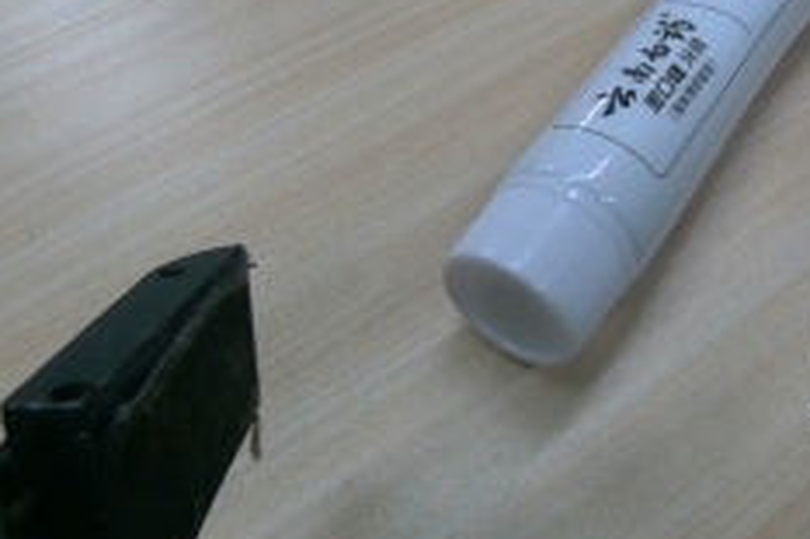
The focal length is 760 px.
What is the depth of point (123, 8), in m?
0.199
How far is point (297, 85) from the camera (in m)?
0.181
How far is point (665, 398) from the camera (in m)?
0.134
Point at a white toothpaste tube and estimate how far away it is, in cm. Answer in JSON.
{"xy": [561, 238], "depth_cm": 12.1}
